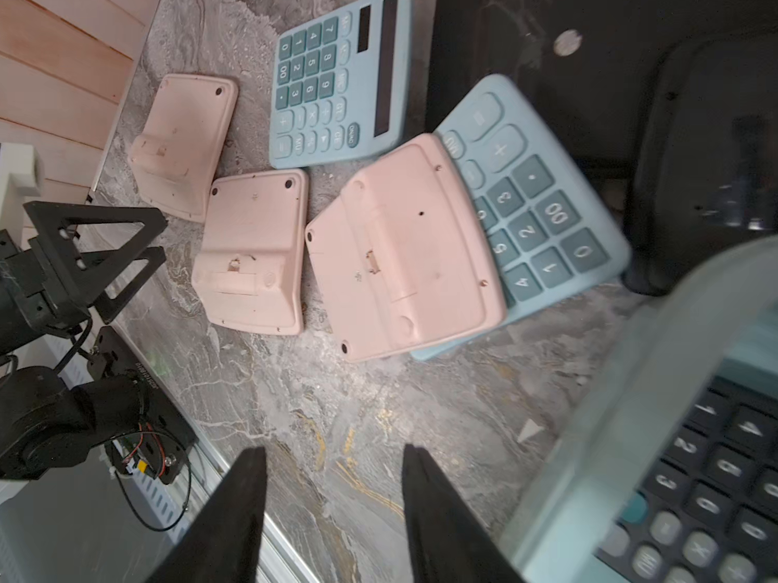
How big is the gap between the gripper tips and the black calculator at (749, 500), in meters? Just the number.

0.216

